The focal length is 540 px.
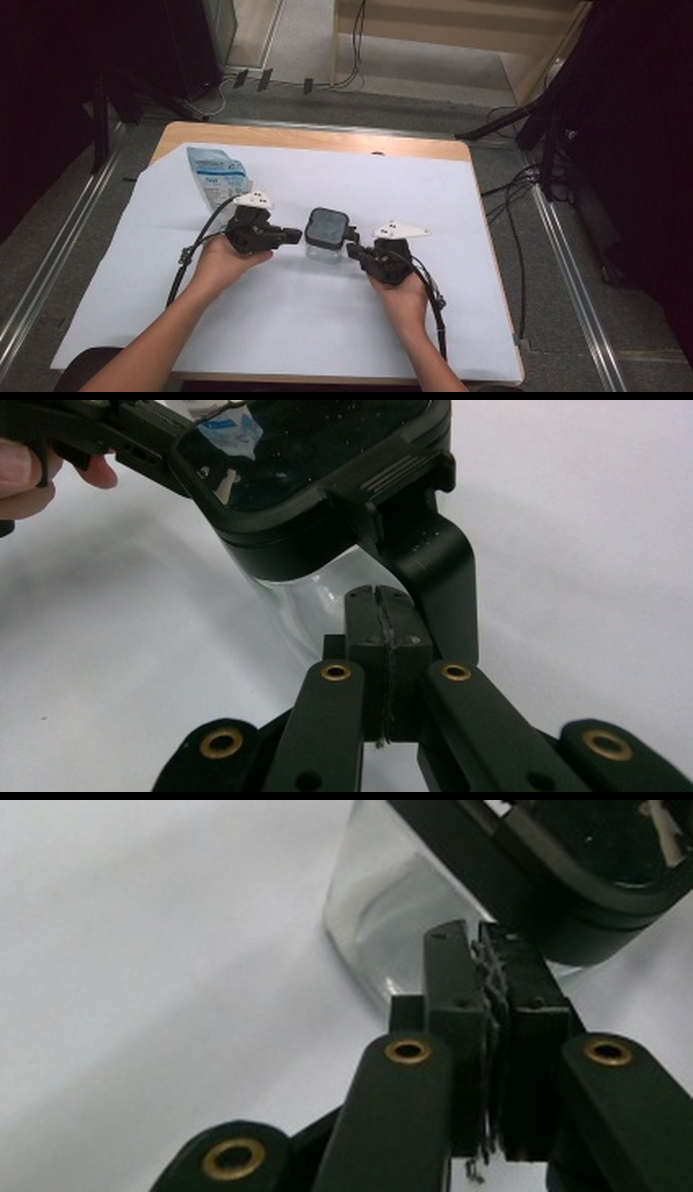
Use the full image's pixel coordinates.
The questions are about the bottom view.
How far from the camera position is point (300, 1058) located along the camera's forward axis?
0.156 metres

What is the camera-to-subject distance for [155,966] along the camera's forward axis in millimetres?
160

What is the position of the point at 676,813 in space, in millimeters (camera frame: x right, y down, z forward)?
(71, -39, 105)

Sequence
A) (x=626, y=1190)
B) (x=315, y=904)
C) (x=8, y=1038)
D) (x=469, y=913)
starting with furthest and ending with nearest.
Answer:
(x=315, y=904), (x=8, y=1038), (x=469, y=913), (x=626, y=1190)

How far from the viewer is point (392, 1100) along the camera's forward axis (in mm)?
62

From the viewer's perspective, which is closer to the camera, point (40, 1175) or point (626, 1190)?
point (626, 1190)

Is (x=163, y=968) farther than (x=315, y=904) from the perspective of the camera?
No

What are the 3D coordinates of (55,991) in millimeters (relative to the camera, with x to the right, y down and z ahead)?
(-75, -2, 152)

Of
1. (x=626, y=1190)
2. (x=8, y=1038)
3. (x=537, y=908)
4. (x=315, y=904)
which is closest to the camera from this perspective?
(x=626, y=1190)

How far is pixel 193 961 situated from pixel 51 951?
0.036 m

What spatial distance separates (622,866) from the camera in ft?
0.318

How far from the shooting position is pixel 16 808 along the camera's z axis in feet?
0.576

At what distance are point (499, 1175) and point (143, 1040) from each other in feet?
0.338

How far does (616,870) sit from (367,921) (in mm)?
70

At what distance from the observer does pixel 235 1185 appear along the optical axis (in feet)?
0.185

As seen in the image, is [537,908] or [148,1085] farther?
[148,1085]

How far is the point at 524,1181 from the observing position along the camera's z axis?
15.1 cm

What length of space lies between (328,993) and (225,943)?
0.034 meters

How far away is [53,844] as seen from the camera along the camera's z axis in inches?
6.78

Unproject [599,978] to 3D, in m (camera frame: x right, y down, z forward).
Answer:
(0.094, -0.006, 0.190)

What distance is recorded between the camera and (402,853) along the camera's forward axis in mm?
126

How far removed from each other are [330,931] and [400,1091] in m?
0.112

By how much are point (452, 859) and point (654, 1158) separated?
6.8 centimetres
